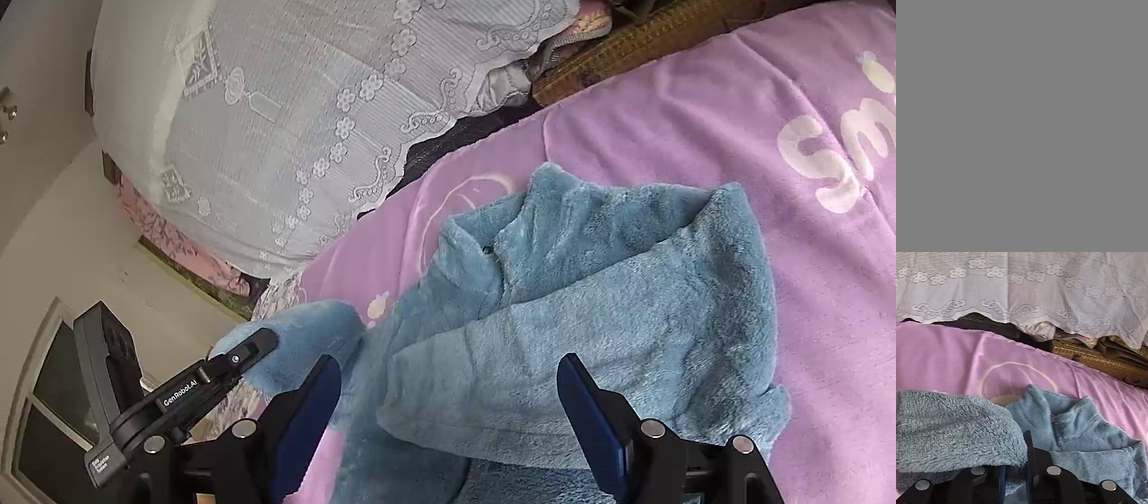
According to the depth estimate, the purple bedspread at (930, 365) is 337 mm from the camera.
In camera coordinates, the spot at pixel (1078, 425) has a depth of 308 mm.
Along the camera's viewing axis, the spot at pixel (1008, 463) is 85 mm out.
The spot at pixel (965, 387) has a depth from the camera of 326 mm.
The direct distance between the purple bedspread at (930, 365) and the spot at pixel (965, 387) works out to 98 mm.
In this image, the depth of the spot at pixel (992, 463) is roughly 81 mm.
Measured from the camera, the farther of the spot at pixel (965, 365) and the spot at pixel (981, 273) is the spot at pixel (981, 273).
